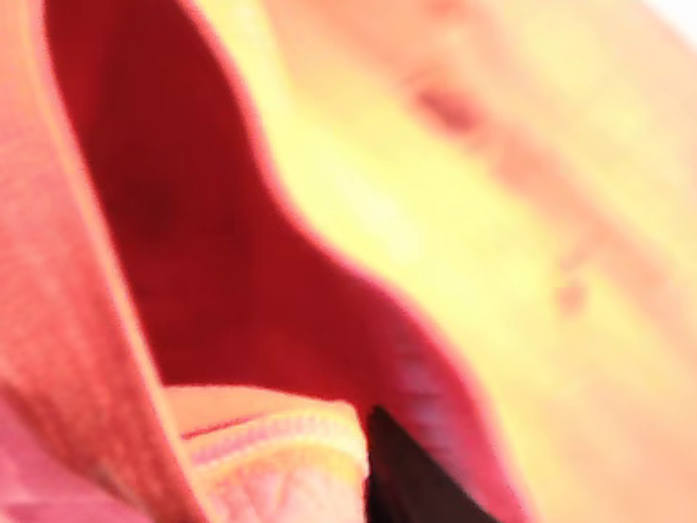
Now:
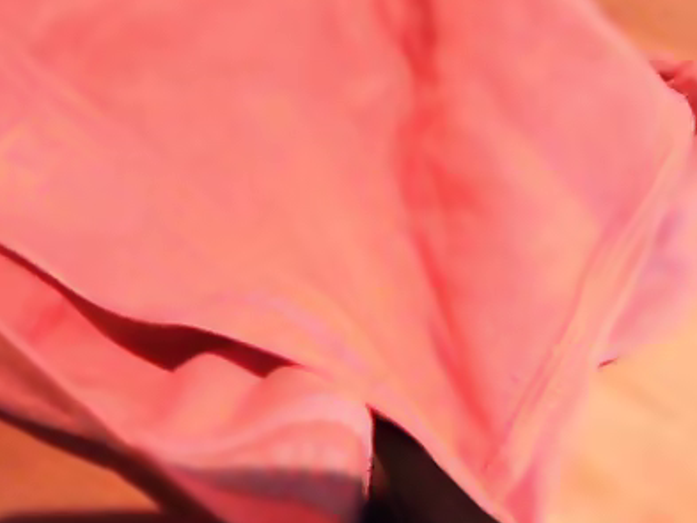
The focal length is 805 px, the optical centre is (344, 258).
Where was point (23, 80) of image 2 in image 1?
out of view
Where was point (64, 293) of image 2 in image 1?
out of view
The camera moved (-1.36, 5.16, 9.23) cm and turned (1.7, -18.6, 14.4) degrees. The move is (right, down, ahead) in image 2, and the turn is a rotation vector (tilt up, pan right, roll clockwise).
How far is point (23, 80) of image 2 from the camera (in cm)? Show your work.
Same point in image 1: out of view, so can't triangulate
Estimated depth ≈ 18.9 cm
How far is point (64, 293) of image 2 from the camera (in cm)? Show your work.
Same point in image 1: out of view, so can't triangulate
Estimated depth ≈ 16.0 cm
